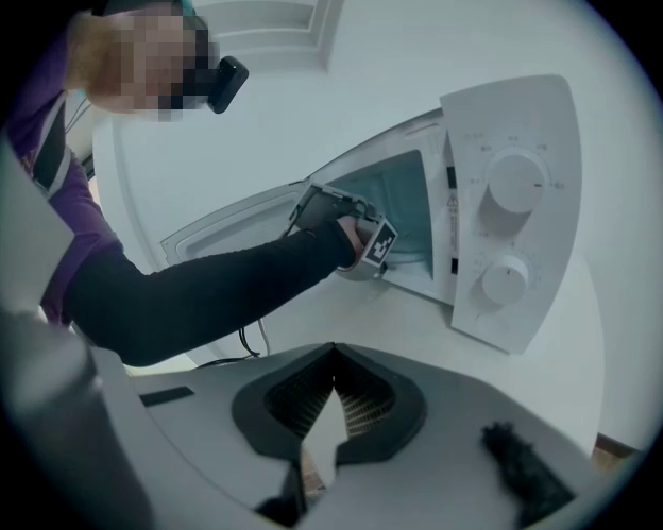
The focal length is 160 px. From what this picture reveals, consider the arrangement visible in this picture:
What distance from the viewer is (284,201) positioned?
33.6 centimetres

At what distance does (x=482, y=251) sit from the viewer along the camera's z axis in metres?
0.100

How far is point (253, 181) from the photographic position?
1.648 feet

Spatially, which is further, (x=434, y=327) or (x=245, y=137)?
(x=245, y=137)

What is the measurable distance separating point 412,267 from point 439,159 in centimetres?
17.6

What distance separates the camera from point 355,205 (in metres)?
0.222

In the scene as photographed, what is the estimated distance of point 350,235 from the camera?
0.194m

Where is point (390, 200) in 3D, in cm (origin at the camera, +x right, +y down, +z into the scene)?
(18.2, -20.1, 45.8)

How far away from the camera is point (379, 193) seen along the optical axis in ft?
1.532

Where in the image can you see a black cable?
(243, 338)

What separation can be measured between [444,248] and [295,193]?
315 mm

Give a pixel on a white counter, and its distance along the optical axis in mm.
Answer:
(420, 322), 205 mm

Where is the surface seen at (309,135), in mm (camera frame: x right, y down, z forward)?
(-91, -524, 541)

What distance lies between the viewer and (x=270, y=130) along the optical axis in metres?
0.476

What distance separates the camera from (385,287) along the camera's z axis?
0.972 ft

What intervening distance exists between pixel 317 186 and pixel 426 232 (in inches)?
11.19

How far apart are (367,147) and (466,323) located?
0.245 m

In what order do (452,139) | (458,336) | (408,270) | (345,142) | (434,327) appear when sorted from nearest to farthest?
(452,139) → (458,336) → (434,327) → (408,270) → (345,142)

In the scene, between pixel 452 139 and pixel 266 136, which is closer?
pixel 452 139
